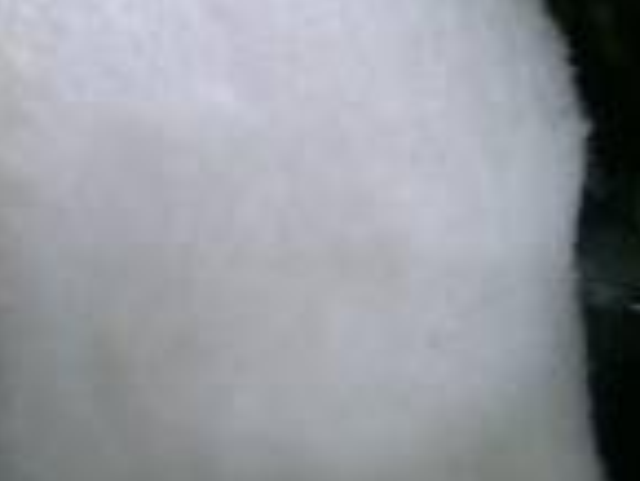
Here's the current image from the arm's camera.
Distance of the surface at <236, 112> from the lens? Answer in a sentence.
The depth of the surface at <236, 112> is 7.6 centimeters.

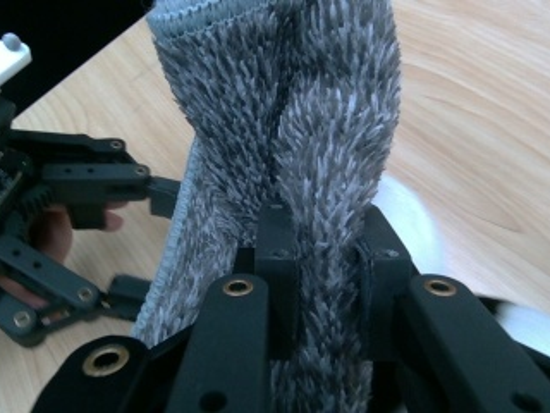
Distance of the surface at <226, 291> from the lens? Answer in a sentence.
The depth of the surface at <226, 291> is 7.0 centimeters.

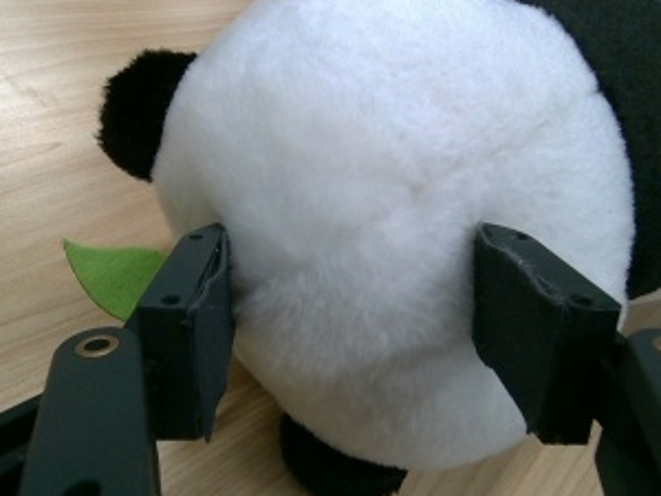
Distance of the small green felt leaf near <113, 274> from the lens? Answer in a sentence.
The depth of the small green felt leaf near <113, 274> is 16.0 centimeters.

